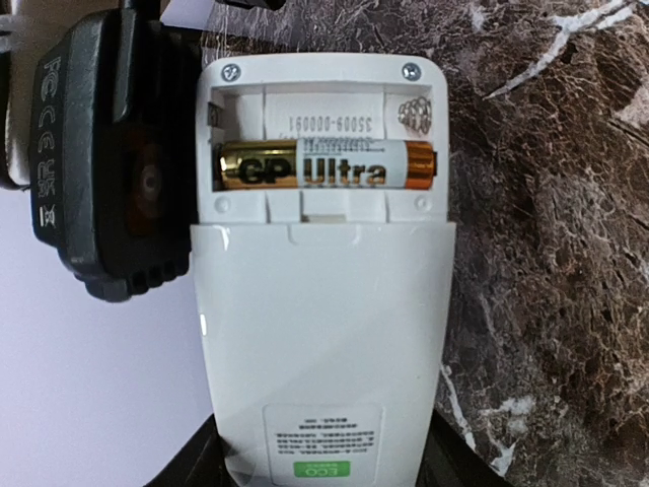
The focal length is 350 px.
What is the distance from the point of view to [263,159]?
0.218 feet

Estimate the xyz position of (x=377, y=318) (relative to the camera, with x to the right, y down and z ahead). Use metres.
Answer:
(0.013, 0.015, 0.070)

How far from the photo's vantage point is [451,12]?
128mm

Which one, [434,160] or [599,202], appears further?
[599,202]

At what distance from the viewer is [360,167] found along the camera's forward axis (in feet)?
0.219

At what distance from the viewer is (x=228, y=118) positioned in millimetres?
69

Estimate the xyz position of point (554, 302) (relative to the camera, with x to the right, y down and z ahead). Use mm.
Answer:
(84, 21, 103)

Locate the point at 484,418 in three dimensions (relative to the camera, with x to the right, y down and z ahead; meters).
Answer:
(0.073, 0.075, 0.126)

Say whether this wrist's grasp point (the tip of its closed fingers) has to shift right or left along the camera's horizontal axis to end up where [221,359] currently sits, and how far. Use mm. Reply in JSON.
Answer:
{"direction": "left", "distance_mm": 24}

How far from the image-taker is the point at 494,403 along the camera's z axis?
0.122m

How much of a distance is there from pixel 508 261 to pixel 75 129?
0.137 meters

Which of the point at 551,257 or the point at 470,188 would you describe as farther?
the point at 470,188

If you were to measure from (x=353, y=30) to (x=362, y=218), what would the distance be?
0.181 m

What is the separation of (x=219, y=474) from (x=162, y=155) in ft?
0.271

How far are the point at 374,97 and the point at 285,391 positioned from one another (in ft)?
0.219

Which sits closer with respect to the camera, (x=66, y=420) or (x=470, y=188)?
(x=470, y=188)

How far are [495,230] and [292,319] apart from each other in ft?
0.311

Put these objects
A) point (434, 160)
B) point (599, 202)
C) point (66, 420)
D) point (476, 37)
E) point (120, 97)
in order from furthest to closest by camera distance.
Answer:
point (66, 420)
point (476, 37)
point (599, 202)
point (434, 160)
point (120, 97)

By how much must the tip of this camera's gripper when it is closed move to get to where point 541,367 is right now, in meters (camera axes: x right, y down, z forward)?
(0.081, -0.008, 0.013)

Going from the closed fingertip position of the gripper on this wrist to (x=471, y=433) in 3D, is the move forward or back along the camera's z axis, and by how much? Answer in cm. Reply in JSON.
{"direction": "forward", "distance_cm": 3.9}

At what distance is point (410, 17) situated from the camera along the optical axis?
15.0 centimetres

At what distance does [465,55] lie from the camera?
0.127 m

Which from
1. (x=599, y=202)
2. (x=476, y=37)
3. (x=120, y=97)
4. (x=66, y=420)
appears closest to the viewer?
(x=120, y=97)

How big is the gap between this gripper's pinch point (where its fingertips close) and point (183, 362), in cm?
52.8

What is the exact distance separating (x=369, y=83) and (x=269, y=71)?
2.1 centimetres

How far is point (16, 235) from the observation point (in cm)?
43.9

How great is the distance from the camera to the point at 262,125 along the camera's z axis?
0.227 ft
